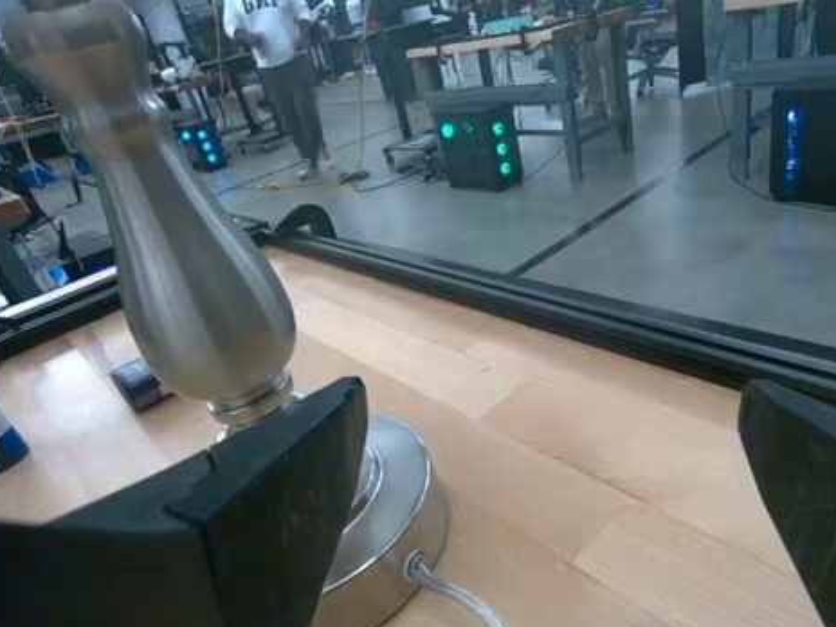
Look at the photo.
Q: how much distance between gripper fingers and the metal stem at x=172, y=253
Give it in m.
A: 0.165 m
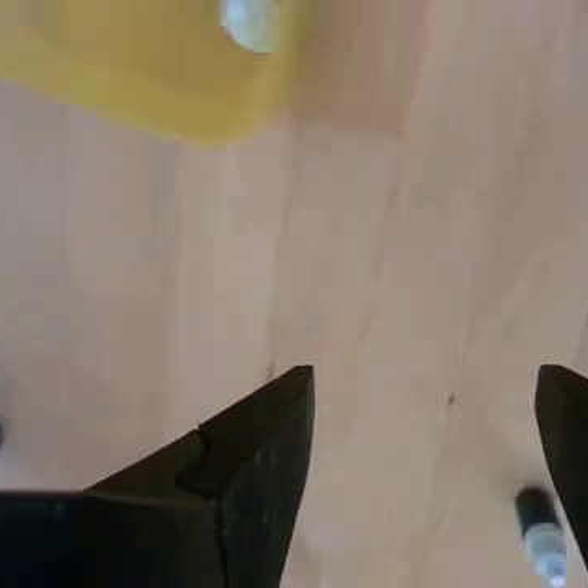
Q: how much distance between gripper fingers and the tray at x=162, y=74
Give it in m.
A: 0.185 m
